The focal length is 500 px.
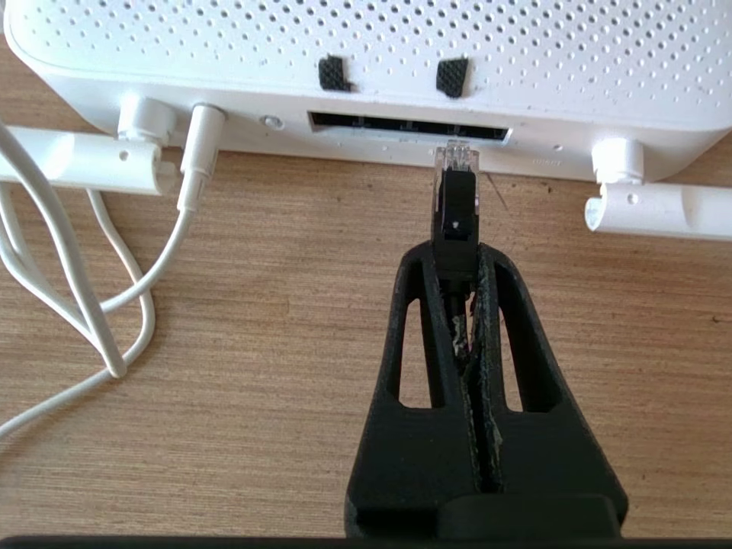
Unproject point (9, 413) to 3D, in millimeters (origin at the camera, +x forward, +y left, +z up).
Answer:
(160, 108, -43)

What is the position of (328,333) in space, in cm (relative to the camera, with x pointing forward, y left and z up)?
(16.1, 1.2, -1.9)

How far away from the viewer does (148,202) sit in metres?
0.176

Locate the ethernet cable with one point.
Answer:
(455, 206)

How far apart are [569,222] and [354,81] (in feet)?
0.285

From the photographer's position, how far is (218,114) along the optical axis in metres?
0.153

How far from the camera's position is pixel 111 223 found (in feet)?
0.571

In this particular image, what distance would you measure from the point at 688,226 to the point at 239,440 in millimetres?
149

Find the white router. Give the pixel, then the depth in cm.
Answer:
[381,69], 14.1 cm

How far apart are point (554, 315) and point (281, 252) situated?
9.3 cm

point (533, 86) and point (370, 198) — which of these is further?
point (370, 198)

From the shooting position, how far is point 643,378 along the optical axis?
151 millimetres

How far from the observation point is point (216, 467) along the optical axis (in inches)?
5.97

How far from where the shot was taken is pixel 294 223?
6.76 inches

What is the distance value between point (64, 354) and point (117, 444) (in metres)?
0.034

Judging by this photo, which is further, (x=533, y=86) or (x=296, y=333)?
(x=296, y=333)

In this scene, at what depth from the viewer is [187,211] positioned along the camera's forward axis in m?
0.146

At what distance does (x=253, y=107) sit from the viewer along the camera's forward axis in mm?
150
